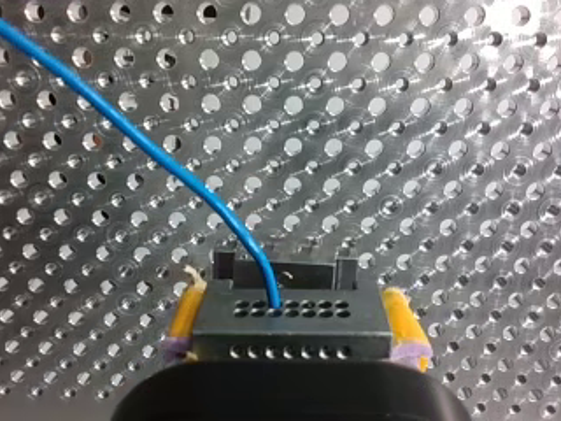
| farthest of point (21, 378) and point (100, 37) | point (21, 378) |
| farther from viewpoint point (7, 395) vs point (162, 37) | point (7, 395) |
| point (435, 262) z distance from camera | 27.8cm |
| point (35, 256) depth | 28.7cm |
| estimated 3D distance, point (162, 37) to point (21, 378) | 21.3cm |
